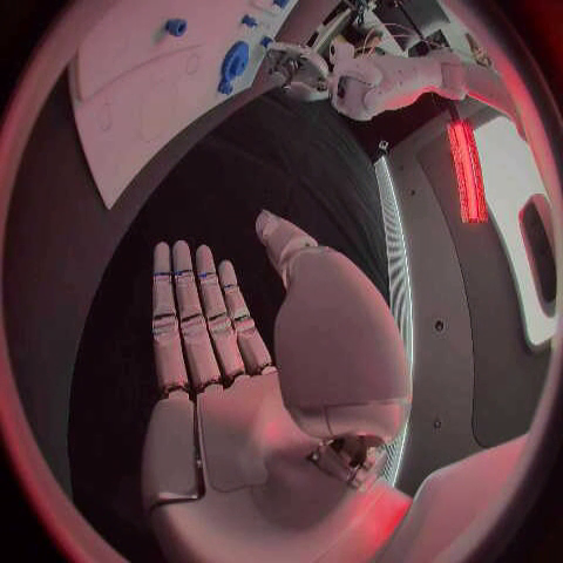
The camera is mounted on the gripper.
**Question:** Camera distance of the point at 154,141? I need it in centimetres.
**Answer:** ~13.1 centimetres

